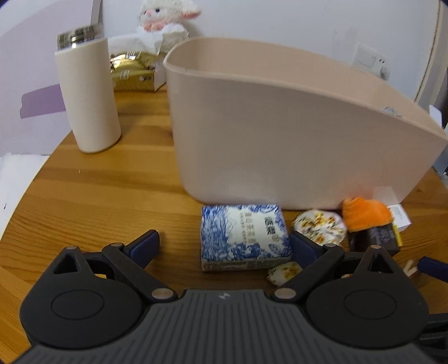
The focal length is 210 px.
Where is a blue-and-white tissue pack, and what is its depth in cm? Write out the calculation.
Position in the image: (243, 236)
Opposite edges: (200, 238), (288, 236)
Apparent size = sqrt((288 - 200)^2 + (238 - 236)^2) = 88 px
Actual size ≈ 6.0 cm
Depth = focal length * actual size / apparent size = 210 * 6.0 / 88 = 14.3 cm
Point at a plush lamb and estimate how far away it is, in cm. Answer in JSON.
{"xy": [163, 16], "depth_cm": 33.1}
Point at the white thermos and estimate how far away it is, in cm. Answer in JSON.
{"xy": [88, 95], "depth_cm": 16.7}
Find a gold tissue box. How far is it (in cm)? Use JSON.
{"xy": [135, 73], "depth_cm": 32.2}
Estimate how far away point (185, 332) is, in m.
0.043
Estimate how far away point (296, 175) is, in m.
0.135
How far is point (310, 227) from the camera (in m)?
0.151
